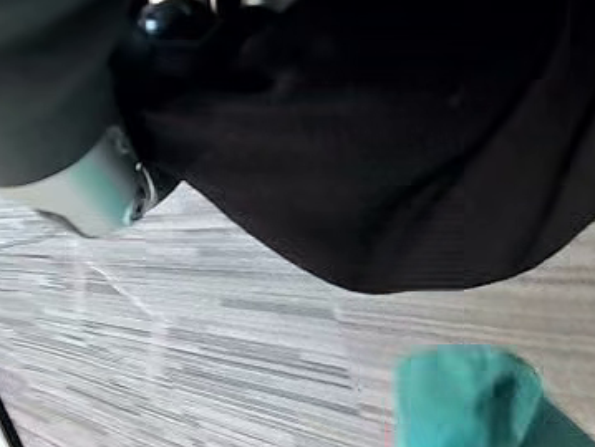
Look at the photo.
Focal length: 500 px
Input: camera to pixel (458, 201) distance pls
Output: Around 93 millimeters.
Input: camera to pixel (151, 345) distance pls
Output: Around 1173 millimeters.
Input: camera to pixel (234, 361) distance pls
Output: Around 1051 millimeters.
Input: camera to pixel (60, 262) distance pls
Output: Around 1249 millimeters.
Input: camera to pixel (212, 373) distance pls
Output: Around 1096 millimeters.
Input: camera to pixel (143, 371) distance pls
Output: Around 1229 millimeters.
